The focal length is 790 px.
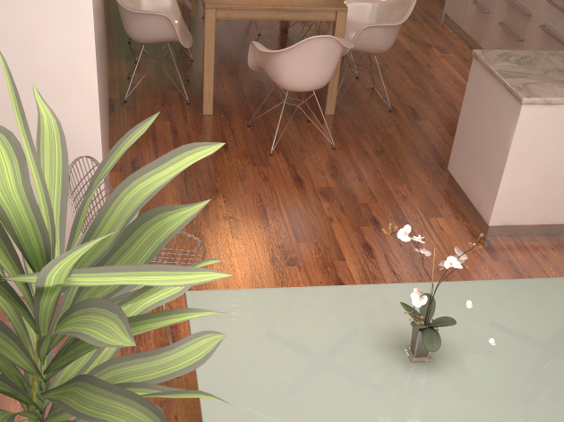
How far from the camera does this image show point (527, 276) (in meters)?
4.55

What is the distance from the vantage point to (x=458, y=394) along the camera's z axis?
2.80 meters

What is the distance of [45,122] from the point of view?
1.27 meters

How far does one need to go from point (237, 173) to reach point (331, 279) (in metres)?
1.30

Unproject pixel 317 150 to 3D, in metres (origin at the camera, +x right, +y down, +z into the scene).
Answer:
(0.25, -0.42, 5.76)

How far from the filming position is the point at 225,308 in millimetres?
3132

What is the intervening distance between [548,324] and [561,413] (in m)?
0.53

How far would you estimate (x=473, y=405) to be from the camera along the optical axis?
9.05 ft

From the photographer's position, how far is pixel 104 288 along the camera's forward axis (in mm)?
1220

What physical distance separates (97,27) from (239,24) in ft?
14.1

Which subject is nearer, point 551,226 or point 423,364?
point 423,364

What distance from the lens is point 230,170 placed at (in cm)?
540

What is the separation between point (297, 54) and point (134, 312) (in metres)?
4.17

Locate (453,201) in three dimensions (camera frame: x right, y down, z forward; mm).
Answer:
(1122, -56, 5264)

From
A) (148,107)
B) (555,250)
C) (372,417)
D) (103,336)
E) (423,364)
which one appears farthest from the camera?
(148,107)

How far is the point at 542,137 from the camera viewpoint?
15.0 feet

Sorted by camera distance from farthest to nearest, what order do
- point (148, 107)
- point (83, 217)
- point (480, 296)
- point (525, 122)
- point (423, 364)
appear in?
1. point (148, 107)
2. point (525, 122)
3. point (480, 296)
4. point (423, 364)
5. point (83, 217)

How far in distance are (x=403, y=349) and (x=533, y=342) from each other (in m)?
0.54

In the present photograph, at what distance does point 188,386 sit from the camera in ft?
11.6

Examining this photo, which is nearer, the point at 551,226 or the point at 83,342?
the point at 83,342

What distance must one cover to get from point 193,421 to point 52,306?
2.28 m

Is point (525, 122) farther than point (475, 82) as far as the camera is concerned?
No

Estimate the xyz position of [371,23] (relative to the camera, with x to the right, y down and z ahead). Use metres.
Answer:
(0.71, -1.47, 6.58)
